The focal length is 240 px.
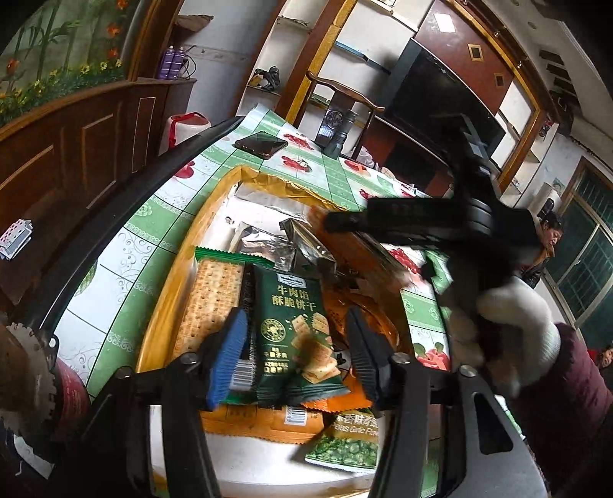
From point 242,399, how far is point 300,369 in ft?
0.115

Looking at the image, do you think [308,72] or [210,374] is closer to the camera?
[210,374]

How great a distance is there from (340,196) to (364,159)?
4.140 feet

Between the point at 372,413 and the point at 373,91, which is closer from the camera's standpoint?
the point at 372,413

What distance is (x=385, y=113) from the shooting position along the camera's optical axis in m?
1.346

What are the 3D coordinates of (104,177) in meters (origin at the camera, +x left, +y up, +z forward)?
(1.015, 0.391, 0.913)

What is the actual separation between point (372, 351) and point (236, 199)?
0.243m

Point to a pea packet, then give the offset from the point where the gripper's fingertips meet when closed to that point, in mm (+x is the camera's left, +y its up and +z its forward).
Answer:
[345, 441], offset (-32, -86, -19)

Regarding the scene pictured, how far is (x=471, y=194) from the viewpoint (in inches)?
4.53

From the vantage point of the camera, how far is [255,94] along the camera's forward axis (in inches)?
51.00

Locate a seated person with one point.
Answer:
(548,241)

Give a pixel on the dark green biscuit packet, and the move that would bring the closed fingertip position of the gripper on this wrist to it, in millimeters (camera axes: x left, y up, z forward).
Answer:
(287, 303), offset (4, 3, 11)

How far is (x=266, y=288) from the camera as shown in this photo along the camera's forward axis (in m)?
0.143

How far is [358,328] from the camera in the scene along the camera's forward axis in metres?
0.097

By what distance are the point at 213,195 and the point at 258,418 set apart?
0.174 m

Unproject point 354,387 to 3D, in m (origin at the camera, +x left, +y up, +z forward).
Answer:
(-0.039, -0.089, 0.132)

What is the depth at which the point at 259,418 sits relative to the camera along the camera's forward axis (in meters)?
0.109

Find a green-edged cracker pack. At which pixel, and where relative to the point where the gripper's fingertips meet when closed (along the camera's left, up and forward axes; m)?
[215, 298], offset (0.048, 0.006, 0.006)

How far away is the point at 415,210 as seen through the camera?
12.3 centimetres

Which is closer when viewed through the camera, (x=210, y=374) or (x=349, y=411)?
(x=210, y=374)

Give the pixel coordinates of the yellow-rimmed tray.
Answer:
(215, 202)

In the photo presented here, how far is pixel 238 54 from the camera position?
1149 millimetres
